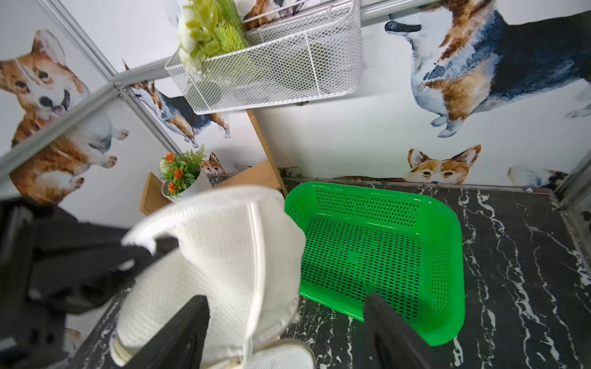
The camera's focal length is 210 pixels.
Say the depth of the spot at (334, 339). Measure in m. 0.423m.
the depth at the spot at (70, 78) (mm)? 602mm.
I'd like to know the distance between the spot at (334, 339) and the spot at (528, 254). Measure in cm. 42.1cm.
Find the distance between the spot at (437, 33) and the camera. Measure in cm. 37.1cm.
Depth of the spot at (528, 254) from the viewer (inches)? 16.3in.
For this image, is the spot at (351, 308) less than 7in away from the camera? No.
